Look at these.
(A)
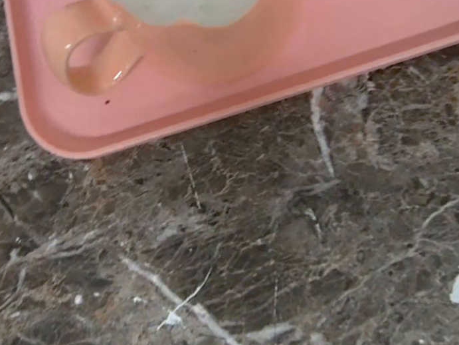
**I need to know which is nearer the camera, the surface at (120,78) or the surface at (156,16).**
The surface at (156,16).

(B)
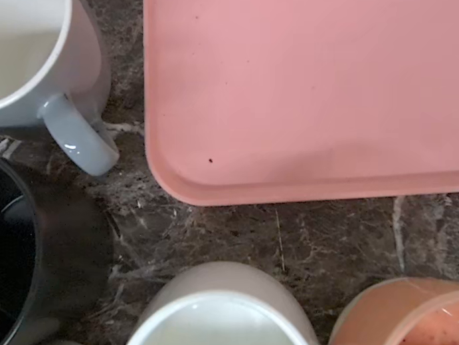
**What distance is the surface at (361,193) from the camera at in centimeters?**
24.5 cm.

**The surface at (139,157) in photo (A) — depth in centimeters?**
22.2 cm.

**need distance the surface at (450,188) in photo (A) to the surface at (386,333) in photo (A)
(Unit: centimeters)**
6.6 cm.

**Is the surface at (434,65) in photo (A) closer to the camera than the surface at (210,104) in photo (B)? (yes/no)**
Yes.

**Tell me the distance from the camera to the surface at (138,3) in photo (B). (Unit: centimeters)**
28.0 cm.

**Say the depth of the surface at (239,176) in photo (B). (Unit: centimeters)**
26.0 cm.

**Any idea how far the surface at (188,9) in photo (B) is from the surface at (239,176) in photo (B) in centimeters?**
10.4 cm.

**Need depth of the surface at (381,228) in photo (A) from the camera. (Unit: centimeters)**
20.8 cm.

